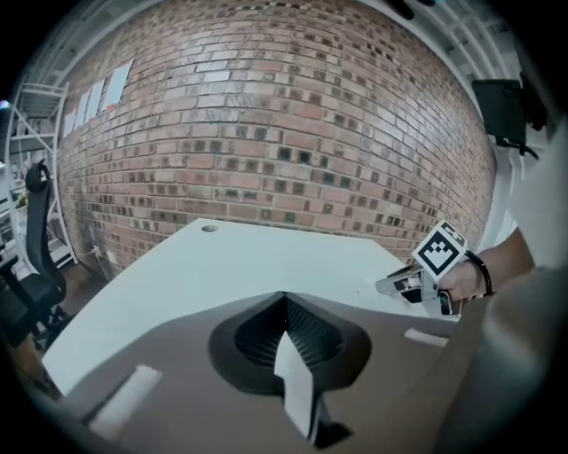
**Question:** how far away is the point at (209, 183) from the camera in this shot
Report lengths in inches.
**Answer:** 18.4

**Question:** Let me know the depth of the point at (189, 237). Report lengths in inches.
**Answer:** 13.8

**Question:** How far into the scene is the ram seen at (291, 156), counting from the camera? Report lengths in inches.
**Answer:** Ram not found

